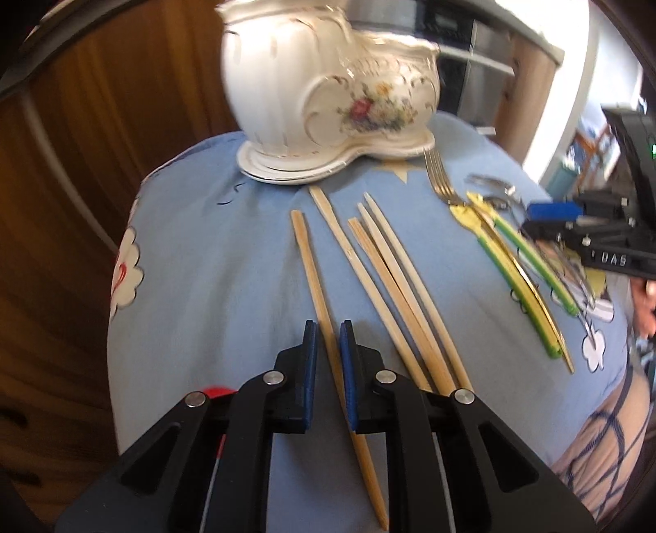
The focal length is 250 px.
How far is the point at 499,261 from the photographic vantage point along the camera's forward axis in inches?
5.71

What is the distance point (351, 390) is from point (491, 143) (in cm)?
35.7

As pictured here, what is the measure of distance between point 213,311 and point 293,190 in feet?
0.359

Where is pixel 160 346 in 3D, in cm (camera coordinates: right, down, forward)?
(-9.5, 4.5, 11.8)

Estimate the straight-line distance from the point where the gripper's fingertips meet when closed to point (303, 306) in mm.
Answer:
19

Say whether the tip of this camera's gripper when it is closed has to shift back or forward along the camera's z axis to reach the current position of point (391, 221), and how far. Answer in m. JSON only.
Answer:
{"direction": "forward", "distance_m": 0.041}

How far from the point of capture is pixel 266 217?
17.1 cm

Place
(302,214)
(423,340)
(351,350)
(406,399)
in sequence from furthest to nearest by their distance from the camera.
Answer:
(302,214)
(423,340)
(351,350)
(406,399)

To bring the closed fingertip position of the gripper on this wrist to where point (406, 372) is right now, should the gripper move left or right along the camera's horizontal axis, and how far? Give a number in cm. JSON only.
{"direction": "right", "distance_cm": 4.1}

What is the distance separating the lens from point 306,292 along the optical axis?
140 mm

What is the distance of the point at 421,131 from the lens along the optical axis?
0.182m

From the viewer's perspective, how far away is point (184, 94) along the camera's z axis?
0.874 feet

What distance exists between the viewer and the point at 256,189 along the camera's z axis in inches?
7.38

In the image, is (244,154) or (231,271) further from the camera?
(244,154)

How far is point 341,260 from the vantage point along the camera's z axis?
15.2 cm

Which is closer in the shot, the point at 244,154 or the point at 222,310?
the point at 222,310

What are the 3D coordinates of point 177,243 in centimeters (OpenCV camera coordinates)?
(-10.6, -1.8, 15.8)

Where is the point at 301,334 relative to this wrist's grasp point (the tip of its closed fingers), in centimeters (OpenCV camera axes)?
(-1.2, -0.1, -0.4)

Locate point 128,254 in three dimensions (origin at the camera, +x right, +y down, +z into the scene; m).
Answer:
(-0.156, -0.011, 0.155)

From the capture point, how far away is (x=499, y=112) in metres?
0.536

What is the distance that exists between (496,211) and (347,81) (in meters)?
0.161

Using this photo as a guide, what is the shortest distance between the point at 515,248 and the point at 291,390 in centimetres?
19.2

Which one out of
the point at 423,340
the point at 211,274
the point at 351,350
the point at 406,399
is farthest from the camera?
the point at 211,274

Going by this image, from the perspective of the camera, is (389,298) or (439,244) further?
(439,244)

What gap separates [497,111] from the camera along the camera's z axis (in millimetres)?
531

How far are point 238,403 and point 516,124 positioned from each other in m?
1.076

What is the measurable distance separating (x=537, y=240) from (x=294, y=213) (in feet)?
0.671
